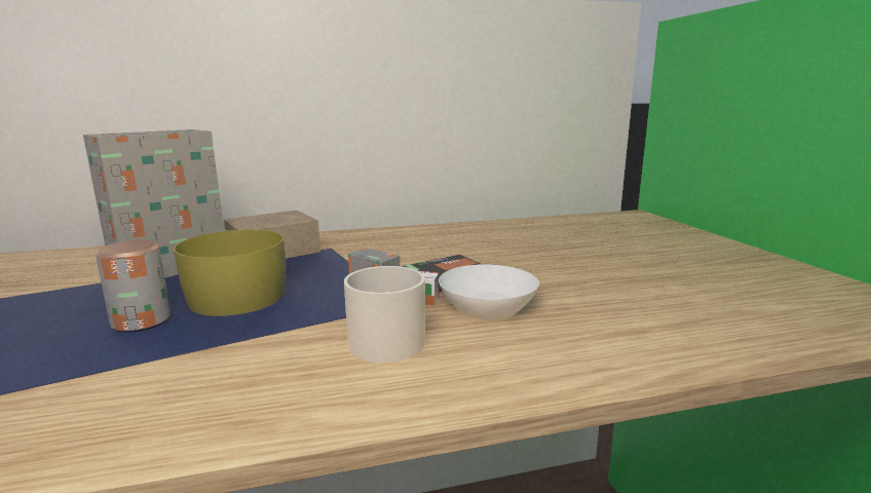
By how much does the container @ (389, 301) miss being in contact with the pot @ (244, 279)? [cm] 16.6
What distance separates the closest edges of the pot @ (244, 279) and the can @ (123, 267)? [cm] 2.0
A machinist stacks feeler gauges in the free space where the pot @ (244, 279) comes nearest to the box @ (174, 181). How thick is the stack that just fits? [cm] 10.1
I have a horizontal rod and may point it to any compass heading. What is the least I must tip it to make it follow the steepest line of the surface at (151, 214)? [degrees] 90
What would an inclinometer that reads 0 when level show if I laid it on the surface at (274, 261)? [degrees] 88
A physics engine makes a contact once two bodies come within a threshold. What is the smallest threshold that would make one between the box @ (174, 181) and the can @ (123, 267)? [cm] 13.1
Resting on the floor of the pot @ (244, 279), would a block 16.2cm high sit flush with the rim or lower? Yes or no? no
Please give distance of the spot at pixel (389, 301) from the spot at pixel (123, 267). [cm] 35.6
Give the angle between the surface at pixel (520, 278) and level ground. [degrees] 62
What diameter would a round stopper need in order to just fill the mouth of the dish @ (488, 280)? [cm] 14.4
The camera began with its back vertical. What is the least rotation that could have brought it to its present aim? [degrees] 16
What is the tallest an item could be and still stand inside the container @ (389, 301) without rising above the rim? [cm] 8.3
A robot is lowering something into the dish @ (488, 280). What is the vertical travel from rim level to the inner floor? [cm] 3.8
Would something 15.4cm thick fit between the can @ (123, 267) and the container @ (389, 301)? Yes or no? yes
